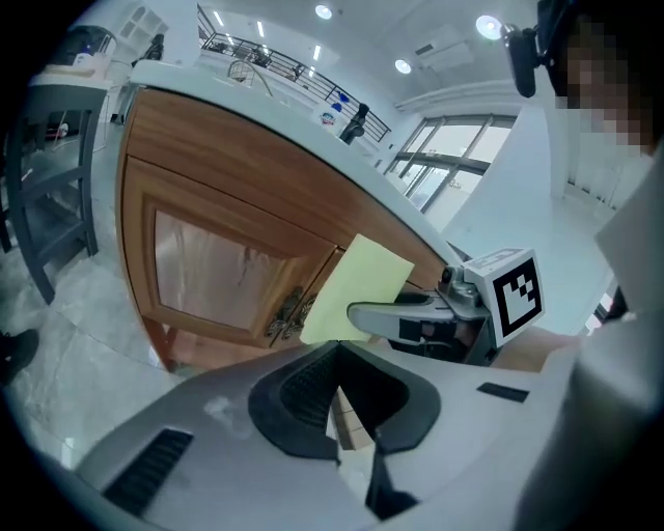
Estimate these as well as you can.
Prompt: Would you say the cloth at (357,288) sits under 3.7 inches away from the camera? (yes/no)
Response: no

Prompt: Would you say the handles at (286,311) sits under 4 inches away from the camera? (yes/no)
Response: no

Prompt: Would you say pixel (297,185) sits under 7 inches away from the camera? (yes/no)
Response: yes

Prompt: Would you say pixel (284,288) sits under 5 inches away from the camera? (yes/no)
Response: no

